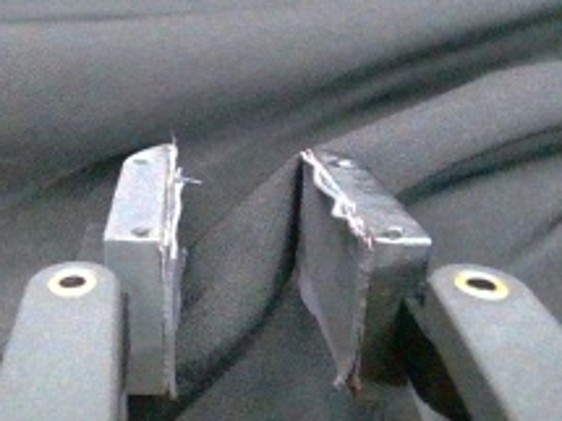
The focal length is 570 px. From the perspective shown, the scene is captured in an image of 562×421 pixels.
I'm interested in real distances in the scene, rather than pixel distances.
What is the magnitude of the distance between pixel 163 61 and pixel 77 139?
2.3 centimetres

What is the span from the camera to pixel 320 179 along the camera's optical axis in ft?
0.321

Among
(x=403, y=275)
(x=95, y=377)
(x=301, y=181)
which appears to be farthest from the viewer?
(x=301, y=181)

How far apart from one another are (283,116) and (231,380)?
0.056 m

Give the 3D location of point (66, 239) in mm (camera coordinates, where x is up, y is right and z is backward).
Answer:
(-5, -40, -101)

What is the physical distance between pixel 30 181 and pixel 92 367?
2.25 inches

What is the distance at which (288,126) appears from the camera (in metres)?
0.124

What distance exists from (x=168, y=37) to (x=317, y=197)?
0.046 metres

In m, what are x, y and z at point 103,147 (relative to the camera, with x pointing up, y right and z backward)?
(0.012, -0.034, -0.106)

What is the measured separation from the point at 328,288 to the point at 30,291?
4.6cm

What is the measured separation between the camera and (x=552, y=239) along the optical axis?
13.0cm

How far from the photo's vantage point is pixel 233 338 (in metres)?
0.097

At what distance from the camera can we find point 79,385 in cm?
5.4

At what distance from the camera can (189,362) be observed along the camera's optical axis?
0.093 meters

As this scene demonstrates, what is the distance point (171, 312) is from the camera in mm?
79

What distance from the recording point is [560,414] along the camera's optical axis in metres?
0.058

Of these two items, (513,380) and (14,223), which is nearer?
(513,380)

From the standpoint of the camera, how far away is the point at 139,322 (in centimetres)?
7.7

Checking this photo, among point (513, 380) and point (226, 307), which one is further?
point (226, 307)

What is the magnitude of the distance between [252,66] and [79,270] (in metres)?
0.062

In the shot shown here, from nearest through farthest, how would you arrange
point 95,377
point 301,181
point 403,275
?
1. point 95,377
2. point 403,275
3. point 301,181

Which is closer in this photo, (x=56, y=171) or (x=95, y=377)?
(x=95, y=377)

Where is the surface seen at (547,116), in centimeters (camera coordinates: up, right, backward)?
(2.1, 5.7, -13.3)
